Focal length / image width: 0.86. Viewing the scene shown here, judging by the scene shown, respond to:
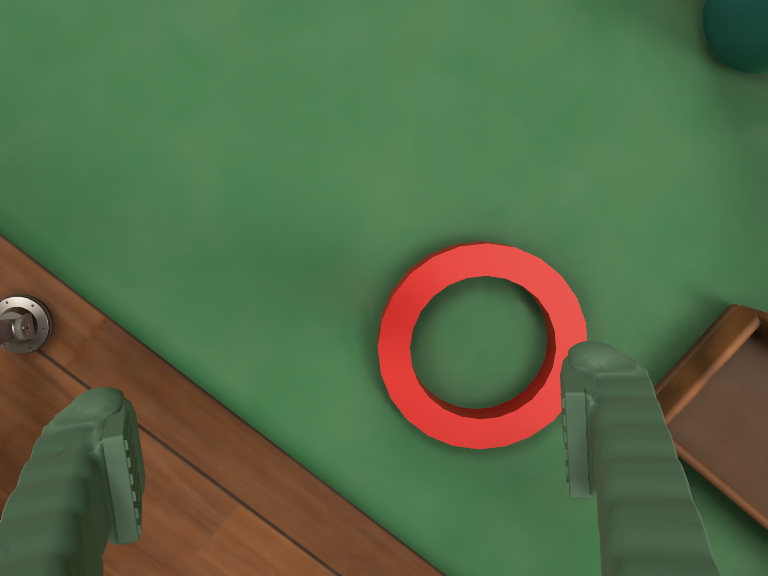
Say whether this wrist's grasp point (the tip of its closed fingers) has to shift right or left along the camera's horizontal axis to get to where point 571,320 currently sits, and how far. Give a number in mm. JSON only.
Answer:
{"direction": "right", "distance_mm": 105}

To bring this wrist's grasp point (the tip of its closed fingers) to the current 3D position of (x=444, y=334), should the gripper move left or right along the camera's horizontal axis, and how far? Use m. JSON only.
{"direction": "right", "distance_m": 0.043}

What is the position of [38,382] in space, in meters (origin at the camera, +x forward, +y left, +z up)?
(1.110, 0.577, -0.158)

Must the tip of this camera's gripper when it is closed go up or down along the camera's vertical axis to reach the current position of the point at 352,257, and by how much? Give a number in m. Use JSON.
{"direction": "up", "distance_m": 0.061}

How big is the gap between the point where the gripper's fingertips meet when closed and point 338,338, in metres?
0.121

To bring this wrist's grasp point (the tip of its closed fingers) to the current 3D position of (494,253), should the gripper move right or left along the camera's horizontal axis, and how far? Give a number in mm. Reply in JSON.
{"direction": "right", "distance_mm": 65}

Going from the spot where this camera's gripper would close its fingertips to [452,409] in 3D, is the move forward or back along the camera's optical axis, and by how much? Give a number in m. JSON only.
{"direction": "forward", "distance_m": 0.116}

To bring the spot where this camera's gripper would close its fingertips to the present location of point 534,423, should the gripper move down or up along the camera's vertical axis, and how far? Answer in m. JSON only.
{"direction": "down", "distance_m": 0.024}

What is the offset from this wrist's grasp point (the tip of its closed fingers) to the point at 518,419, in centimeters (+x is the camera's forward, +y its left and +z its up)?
(11.1, -8.0, -2.2)

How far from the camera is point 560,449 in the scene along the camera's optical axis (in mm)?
360

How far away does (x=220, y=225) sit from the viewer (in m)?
0.337

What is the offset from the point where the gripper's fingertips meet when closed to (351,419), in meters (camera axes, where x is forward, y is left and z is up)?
(0.125, 0.007, -0.025)

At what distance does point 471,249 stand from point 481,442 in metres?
0.100

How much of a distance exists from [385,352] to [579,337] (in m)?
0.098

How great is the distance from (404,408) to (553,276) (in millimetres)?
100

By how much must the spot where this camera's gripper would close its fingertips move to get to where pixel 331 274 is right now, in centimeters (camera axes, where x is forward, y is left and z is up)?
(11.4, 1.6, 5.2)

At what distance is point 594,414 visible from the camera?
0.600ft

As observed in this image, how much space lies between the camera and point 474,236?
34.2 cm

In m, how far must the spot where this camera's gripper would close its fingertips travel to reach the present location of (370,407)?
0.126

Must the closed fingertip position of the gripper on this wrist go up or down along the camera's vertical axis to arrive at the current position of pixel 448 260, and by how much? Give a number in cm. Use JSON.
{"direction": "up", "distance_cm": 5.9}
